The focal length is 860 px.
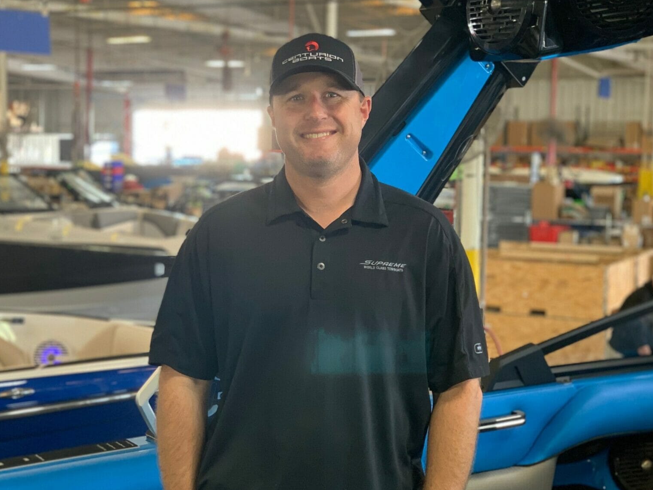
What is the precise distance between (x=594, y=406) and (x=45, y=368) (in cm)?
178

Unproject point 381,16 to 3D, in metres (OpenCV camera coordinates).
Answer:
(1.20, -4.95, 18.61)

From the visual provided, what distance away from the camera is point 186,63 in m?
30.5

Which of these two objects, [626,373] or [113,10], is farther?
[113,10]

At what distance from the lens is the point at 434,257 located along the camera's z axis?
159 cm

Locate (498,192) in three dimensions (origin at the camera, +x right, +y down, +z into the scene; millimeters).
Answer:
(1947, -598, 9854)

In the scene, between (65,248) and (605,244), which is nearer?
(65,248)

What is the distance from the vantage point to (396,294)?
5.08ft

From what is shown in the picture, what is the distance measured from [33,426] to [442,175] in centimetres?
164

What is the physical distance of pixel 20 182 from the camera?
7299mm

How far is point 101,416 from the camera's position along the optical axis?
2.95 meters

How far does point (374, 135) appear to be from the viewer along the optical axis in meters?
2.02

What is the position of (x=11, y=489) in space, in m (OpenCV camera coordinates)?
(-0.68, 0.53, 1.84)

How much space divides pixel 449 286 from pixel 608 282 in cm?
574

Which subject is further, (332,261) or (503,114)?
(503,114)

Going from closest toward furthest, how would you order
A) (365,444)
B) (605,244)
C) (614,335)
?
(365,444) → (614,335) → (605,244)

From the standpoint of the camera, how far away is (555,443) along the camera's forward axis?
2460 millimetres

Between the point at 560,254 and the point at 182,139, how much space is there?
27.3 m

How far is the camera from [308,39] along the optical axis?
1627 millimetres

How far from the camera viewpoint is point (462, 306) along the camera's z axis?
5.27 feet

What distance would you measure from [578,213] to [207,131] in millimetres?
23198

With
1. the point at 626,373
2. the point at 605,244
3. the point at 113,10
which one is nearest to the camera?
the point at 626,373

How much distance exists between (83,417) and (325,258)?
170 cm
